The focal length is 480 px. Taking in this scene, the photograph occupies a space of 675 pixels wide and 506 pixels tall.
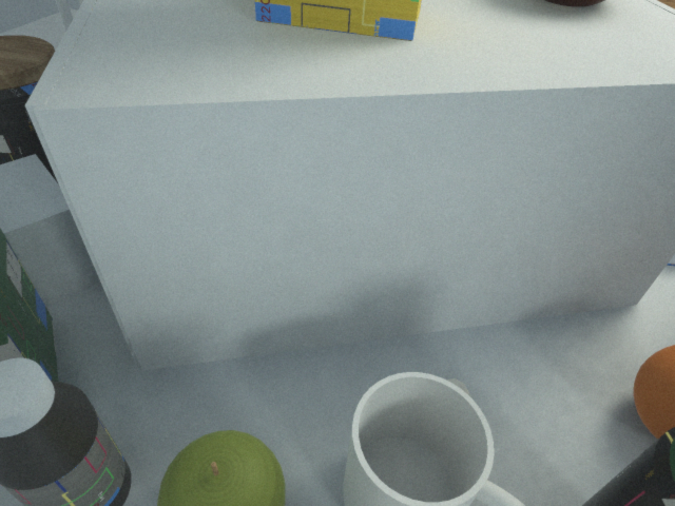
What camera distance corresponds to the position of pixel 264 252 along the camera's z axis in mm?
282

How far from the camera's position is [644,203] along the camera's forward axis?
1.042 ft

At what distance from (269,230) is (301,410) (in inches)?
5.12

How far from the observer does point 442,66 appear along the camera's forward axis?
0.254 meters

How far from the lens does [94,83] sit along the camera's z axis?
22.0 cm

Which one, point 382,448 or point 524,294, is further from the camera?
point 524,294

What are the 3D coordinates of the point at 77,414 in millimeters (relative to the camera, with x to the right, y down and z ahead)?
(-121, 75, 223)

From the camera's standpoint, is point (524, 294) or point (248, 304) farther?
point (524, 294)

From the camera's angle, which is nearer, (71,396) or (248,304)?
(71,396)

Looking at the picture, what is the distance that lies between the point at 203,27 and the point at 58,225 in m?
0.177

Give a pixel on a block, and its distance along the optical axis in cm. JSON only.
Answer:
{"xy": [43, 231], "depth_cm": 33.8}

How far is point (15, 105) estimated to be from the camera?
39.1 cm

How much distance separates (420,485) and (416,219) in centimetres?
15.9

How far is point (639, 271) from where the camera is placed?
1.221 feet

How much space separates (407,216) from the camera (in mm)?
284

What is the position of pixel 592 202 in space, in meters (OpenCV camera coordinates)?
(0.163, -0.032, 0.307)

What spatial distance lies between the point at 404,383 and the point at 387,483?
0.236 feet

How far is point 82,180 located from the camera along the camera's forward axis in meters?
0.227
